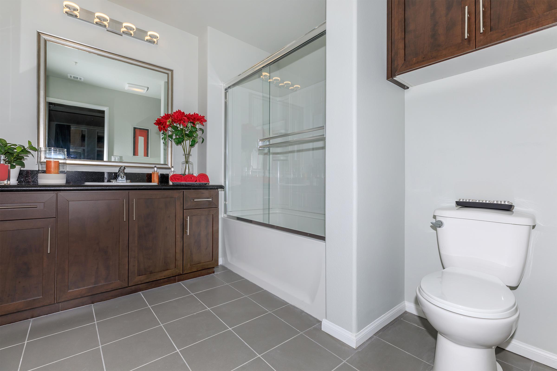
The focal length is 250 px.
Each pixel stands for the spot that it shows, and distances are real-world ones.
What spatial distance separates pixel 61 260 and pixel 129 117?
54.3 inches

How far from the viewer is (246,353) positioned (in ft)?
4.41

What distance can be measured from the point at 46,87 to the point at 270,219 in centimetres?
212

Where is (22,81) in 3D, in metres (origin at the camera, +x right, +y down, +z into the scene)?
(-1.99, -0.81, 1.98)

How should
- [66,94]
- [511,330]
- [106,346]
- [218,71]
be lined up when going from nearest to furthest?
[511,330] → [106,346] → [66,94] → [218,71]

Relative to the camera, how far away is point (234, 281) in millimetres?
2293

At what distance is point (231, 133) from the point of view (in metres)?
2.76

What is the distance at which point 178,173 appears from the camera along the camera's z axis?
2.74 meters

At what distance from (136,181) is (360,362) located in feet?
7.69

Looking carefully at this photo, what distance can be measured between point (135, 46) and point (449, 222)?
3.06 metres

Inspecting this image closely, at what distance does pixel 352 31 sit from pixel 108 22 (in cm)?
226

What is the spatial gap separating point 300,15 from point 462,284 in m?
2.61

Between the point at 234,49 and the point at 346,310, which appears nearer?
the point at 346,310

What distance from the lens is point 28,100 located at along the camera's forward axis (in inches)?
78.8

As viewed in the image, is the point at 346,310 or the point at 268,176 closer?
the point at 346,310

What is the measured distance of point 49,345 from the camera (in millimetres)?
1382

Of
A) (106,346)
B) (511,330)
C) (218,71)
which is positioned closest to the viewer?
(511,330)

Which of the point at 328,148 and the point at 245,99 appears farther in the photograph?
the point at 245,99

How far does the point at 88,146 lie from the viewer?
222 cm

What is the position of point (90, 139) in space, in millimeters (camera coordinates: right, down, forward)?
(-1651, -401, 2234)

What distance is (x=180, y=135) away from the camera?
253 centimetres

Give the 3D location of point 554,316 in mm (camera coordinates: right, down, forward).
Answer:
(1374, 652, 1266)

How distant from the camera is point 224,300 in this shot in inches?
75.7
